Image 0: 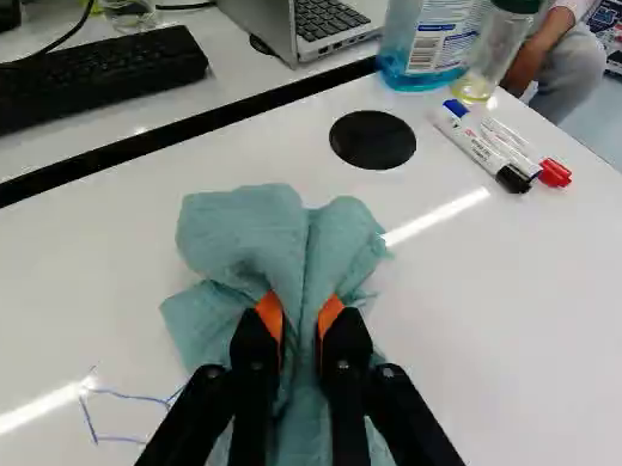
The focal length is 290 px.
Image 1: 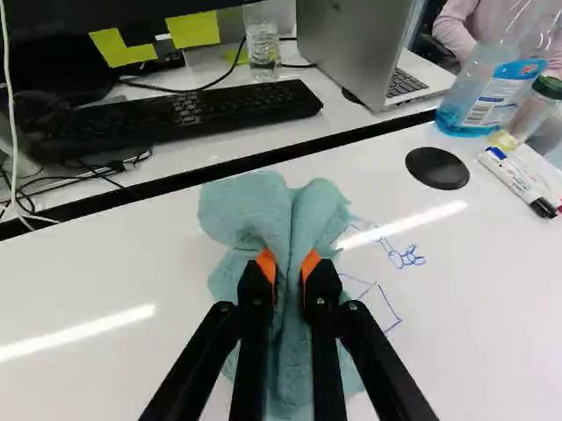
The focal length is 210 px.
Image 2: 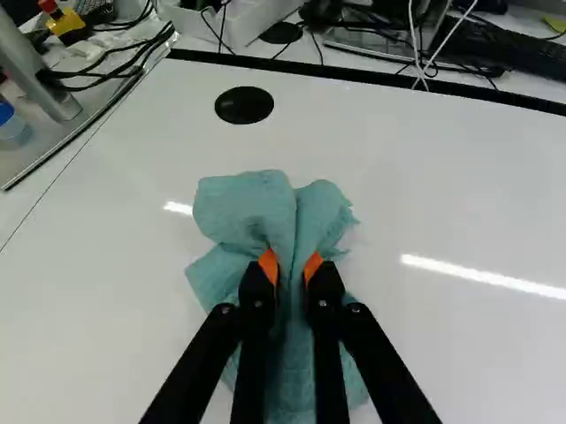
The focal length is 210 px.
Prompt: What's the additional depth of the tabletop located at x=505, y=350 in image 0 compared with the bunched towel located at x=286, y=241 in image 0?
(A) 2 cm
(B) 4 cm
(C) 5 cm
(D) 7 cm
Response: C

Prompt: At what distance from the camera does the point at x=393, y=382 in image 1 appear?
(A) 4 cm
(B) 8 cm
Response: B

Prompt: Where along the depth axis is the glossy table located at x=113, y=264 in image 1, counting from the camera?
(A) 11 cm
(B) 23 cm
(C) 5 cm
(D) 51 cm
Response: B

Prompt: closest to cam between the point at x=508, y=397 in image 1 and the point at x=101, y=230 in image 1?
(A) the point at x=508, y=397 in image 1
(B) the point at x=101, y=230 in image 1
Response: A

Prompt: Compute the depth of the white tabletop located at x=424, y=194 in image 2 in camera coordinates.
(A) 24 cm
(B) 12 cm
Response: A

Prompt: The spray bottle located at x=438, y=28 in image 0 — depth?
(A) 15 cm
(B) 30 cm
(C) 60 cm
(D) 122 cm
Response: B

